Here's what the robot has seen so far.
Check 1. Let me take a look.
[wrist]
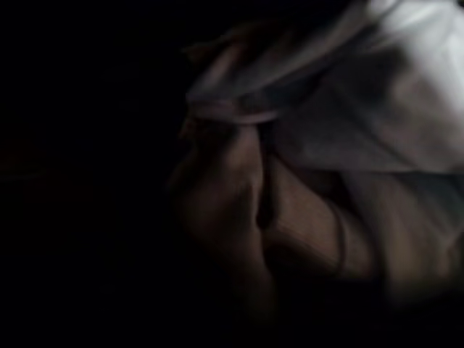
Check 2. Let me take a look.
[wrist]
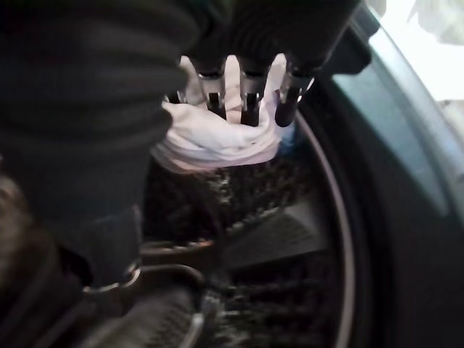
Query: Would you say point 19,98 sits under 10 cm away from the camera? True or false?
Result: True
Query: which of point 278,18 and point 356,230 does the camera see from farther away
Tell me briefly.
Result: Point 356,230, it's more distant.
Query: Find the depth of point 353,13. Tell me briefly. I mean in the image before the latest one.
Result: Depth: 8 cm.
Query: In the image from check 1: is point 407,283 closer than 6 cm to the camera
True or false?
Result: False
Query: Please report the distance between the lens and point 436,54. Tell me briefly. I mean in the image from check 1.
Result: About 8 cm.
